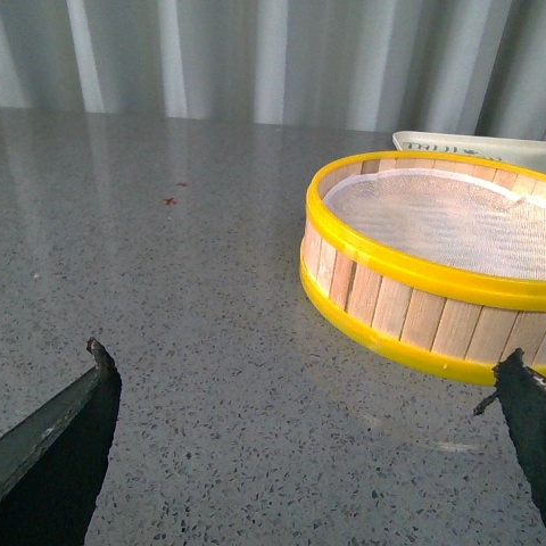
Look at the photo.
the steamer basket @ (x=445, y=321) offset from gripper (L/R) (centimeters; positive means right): 9
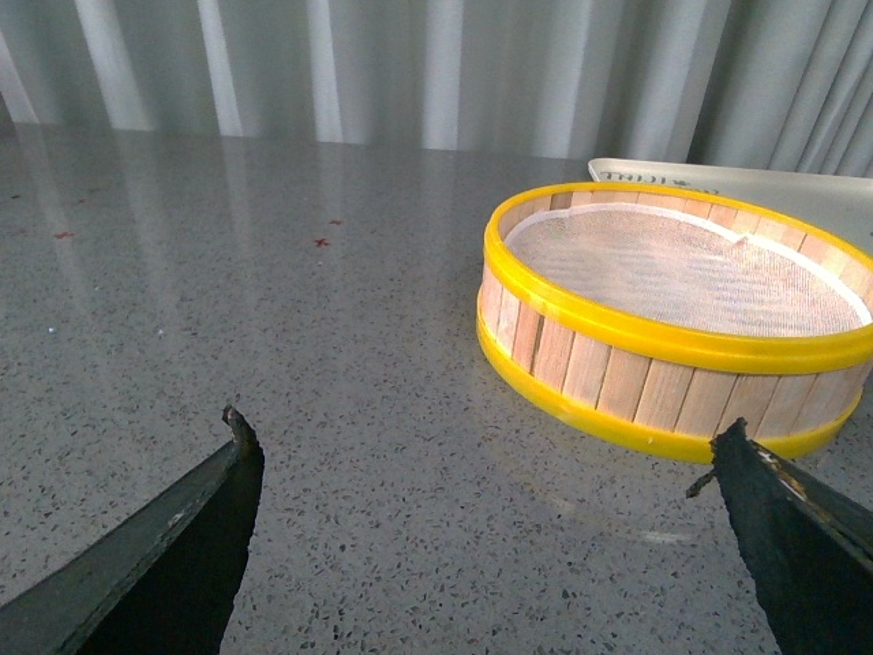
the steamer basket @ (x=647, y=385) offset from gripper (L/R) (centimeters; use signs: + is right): 8
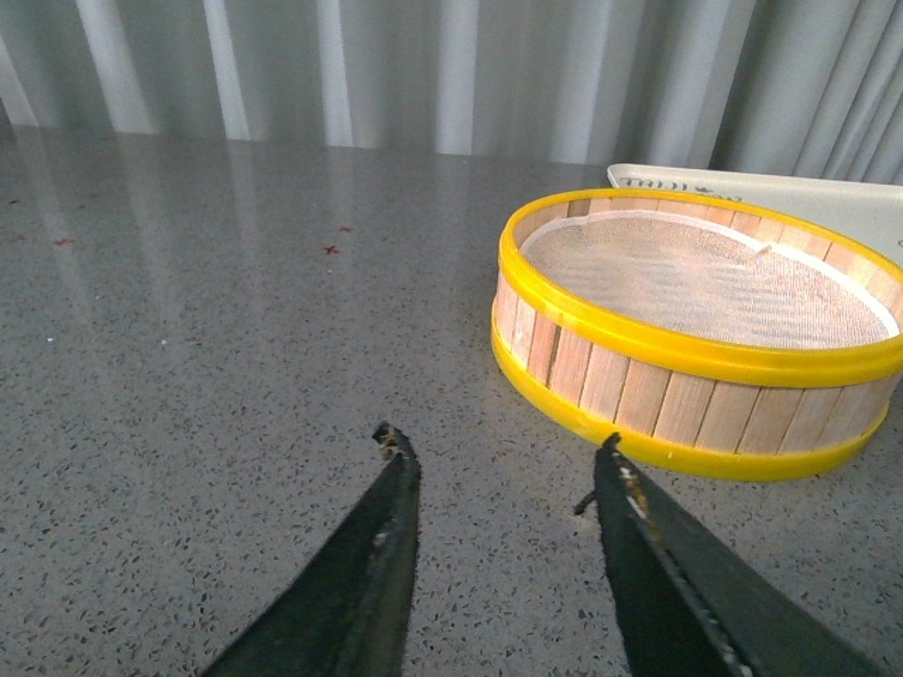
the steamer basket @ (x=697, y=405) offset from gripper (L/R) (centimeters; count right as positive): 10
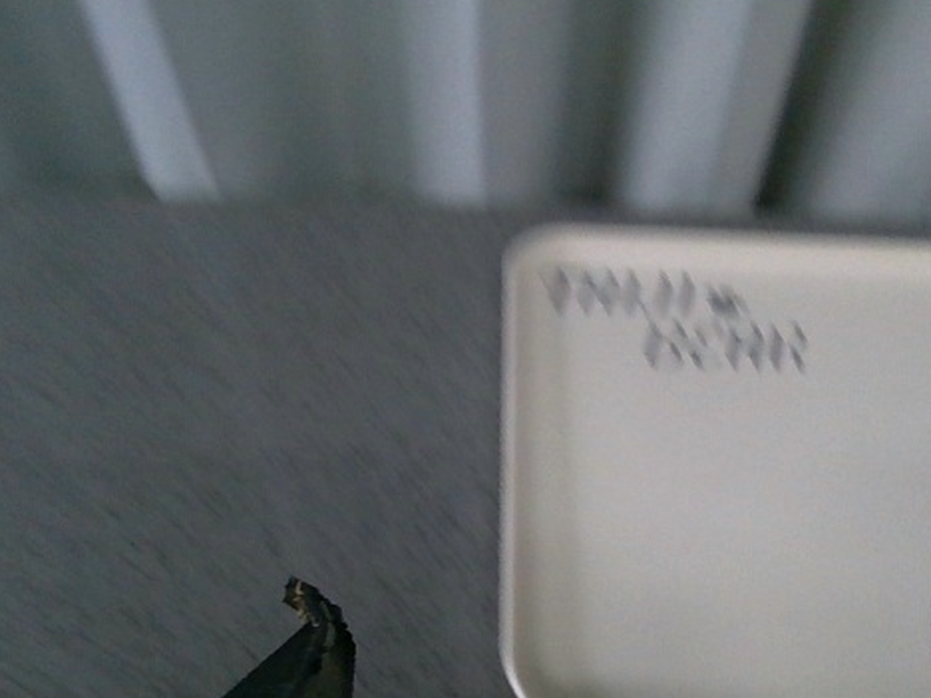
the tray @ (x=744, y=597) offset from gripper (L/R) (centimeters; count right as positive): 6
